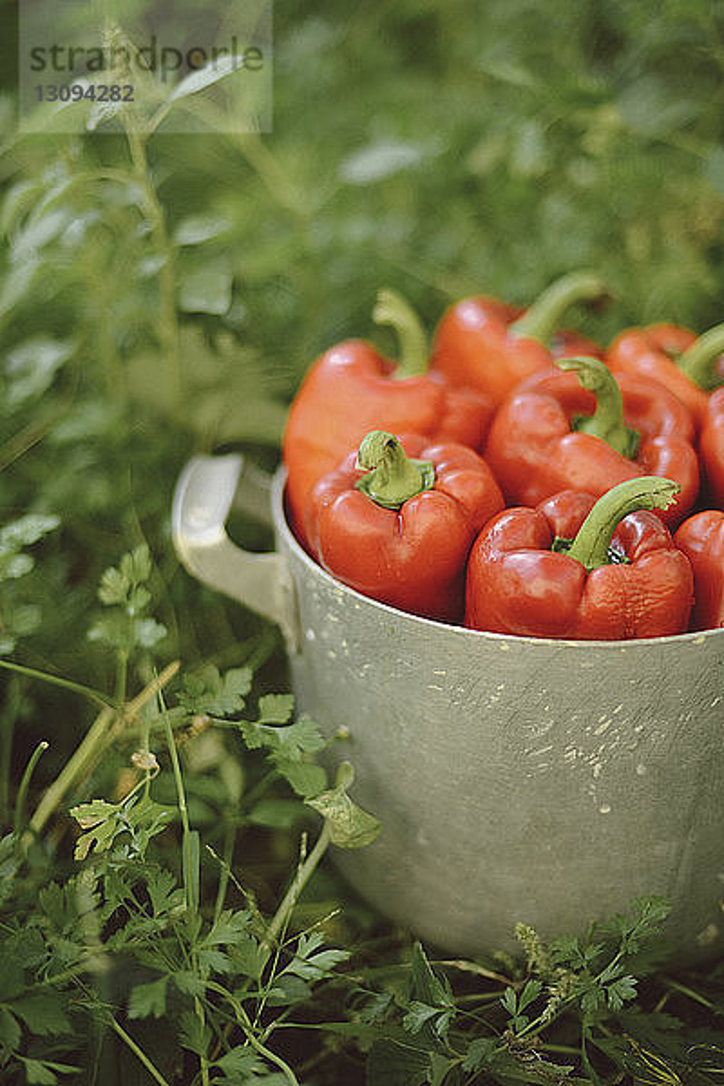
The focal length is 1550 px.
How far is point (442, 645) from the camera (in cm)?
50.8
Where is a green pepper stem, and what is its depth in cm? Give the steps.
Position in the image: (614, 516)
Opposite edges: (569, 556), (663, 478)
Span in pixels = √((663 − 569)² + (556 − 478)²) = 122 px
Physical span ≈ 4.0 cm
Depth = focal length × physical span ÷ span in pixels = 1550 × 4.0 ÷ 122 = 50.8 cm
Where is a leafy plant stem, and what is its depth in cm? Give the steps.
Position in the image: (297, 885)
Opposite edges: (265, 943), (328, 828)
Span in pixels = √((328 − 265)² + (943 − 828)²) = 131 px
Physical span ≈ 4.6 cm
Depth = focal length × physical span ÷ span in pixels = 1550 × 4.6 ÷ 131 = 54.4 cm
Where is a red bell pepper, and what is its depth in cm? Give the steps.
Position in the image: (373, 404)
Opposite edges: (283, 453), (438, 373)
Span in pixels = √((438 − 283)² + (453 − 373)²) = 174 px
Physical span ≈ 6.9 cm
Depth = focal length × physical span ÷ span in pixels = 1550 × 6.9 ÷ 174 = 61.5 cm
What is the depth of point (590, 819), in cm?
52.4
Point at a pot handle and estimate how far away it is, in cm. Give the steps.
Position in the image: (216, 545)
Opposite edges: (192, 458), (290, 650)
Span in pixels = √((290 − 192)² + (650 − 458)²) = 216 px
Physical span ≈ 8.2 cm
Depth = focal length × physical span ÷ span in pixels = 1550 × 8.2 ÷ 216 = 58.8 cm
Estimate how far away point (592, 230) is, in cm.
78.9
